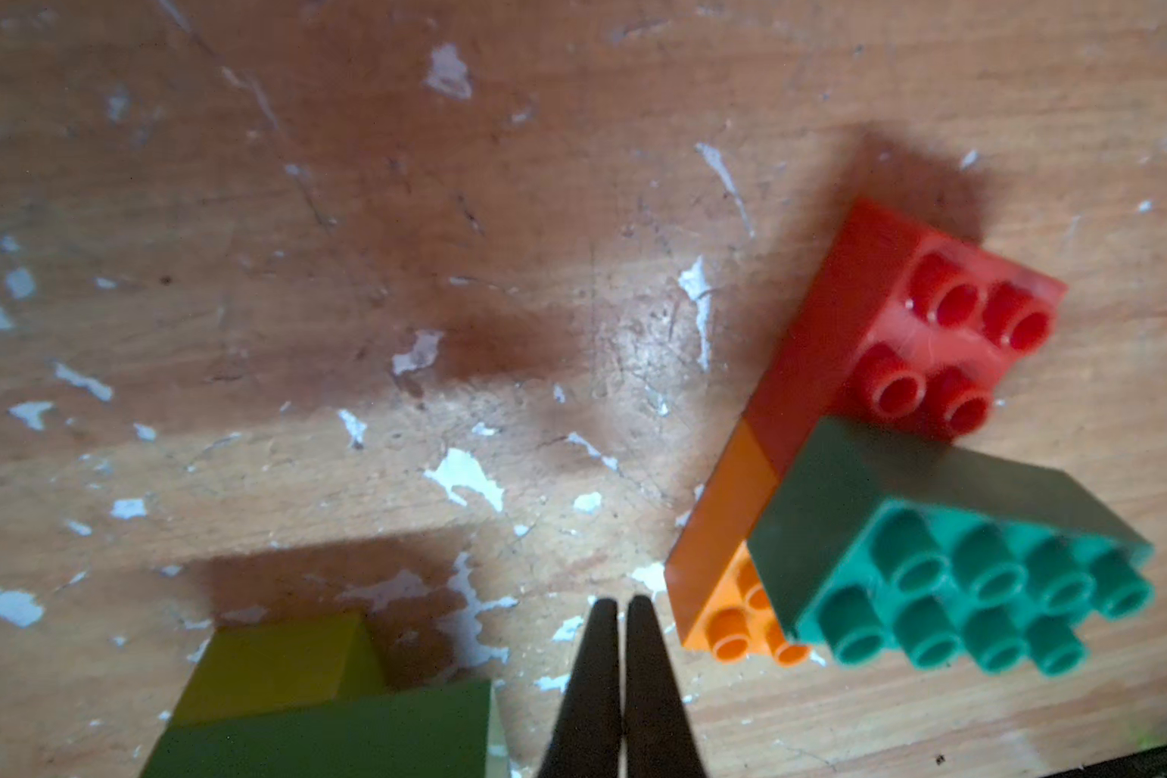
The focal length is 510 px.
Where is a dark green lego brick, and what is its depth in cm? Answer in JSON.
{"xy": [923, 547], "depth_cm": 7.4}
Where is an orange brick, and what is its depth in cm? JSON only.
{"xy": [726, 623], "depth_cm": 11.1}
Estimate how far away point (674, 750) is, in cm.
6.3
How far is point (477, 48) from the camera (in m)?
0.072
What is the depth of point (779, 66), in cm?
7.9
